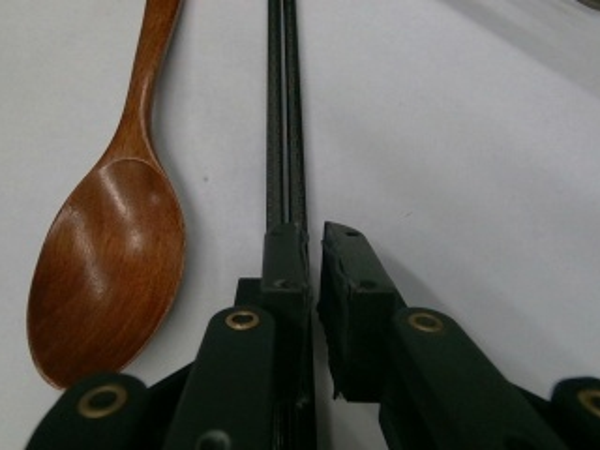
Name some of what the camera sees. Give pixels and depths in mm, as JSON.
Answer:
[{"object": "black chopsticks", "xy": [287, 113], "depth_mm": 129}, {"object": "wooden spoon", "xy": [111, 233], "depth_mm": 110}]

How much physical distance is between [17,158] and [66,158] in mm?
18

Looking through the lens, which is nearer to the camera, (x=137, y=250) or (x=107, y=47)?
(x=137, y=250)

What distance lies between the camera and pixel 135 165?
11.7cm

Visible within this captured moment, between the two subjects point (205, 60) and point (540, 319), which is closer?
point (540, 319)

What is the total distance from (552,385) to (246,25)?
146mm

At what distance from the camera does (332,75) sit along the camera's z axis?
139mm

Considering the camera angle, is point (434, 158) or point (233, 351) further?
point (434, 158)

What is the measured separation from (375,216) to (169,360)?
7.1cm

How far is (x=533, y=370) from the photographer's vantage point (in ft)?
0.353

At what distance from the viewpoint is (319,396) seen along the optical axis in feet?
0.287

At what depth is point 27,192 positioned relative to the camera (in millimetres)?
127

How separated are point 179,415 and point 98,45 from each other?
146 millimetres

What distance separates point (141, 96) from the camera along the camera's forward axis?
12.7 cm

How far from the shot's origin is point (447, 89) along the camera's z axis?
136mm

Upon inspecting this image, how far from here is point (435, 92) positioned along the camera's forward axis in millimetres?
135

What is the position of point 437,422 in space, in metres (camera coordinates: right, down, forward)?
(0.017, 0.025, 0.052)

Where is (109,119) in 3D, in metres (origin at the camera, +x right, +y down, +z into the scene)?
(-0.066, -0.036, 0.135)
